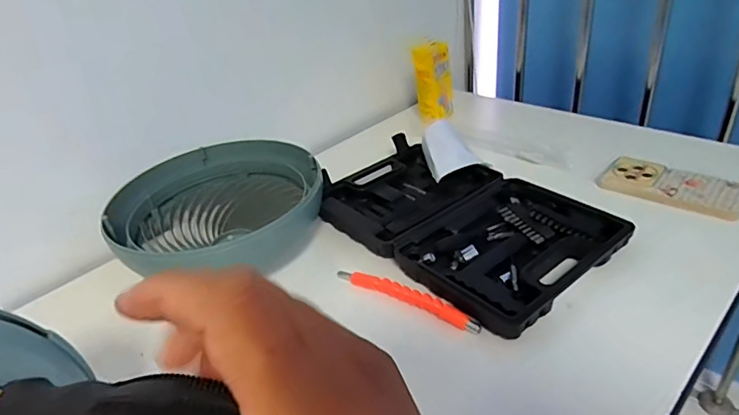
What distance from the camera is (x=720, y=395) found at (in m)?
1.090

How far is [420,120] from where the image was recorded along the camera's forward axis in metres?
0.942

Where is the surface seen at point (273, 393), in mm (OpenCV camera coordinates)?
(-24, 46, 123)

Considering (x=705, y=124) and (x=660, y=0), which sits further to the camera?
(x=705, y=124)

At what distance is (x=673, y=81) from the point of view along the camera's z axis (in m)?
0.956

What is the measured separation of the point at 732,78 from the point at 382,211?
62.1 cm

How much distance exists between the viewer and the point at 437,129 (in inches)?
29.28

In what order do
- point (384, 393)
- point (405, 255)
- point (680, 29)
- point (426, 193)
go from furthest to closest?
1. point (680, 29)
2. point (426, 193)
3. point (405, 255)
4. point (384, 393)

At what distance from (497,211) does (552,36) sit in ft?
1.966

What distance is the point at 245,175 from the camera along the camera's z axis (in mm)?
711

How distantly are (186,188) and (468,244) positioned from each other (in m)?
0.392

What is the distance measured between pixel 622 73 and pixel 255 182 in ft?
2.347

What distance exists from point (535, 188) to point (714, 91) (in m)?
0.469

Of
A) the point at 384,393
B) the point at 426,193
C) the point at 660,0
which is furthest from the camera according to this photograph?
the point at 660,0

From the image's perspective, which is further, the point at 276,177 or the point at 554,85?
the point at 554,85

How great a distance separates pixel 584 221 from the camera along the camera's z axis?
561 millimetres

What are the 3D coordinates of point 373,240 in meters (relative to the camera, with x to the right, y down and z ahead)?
(0.004, 0.038, 0.574)

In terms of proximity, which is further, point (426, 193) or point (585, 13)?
point (585, 13)

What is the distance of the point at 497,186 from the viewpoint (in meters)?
0.630

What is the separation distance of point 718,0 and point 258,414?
97.8 cm

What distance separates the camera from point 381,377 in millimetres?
151

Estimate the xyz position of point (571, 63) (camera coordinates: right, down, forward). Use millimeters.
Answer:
(403, -288, 1000)

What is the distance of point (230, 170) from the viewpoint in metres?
0.711
